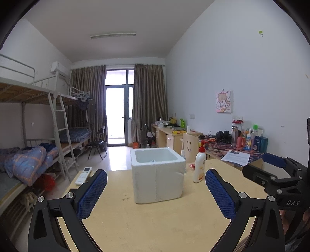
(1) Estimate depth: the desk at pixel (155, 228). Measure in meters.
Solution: 0.265
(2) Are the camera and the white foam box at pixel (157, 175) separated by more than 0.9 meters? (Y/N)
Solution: N.
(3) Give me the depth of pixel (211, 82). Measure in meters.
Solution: 1.615
